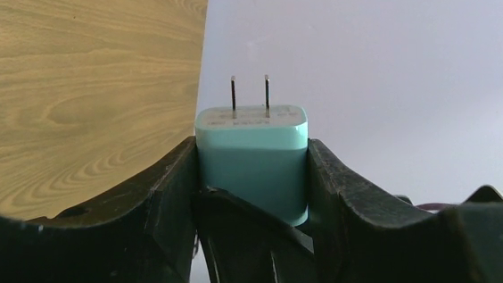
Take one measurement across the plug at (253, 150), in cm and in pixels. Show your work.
Real size ≈ 3.8 cm
Edges: (198, 150), (306, 150)
Apparent size = 306 − 198 = 108 px
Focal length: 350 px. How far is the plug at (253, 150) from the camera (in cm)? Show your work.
Distance = focal length × real size / apparent size = 350 × 3.8 / 108 = 12.3 cm
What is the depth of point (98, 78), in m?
0.369
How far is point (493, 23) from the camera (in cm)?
60.5
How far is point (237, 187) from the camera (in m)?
0.126
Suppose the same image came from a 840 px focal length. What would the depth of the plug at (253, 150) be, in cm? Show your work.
Distance = focal length × real size / apparent size = 840 × 3.8 / 108 = 29.6 cm
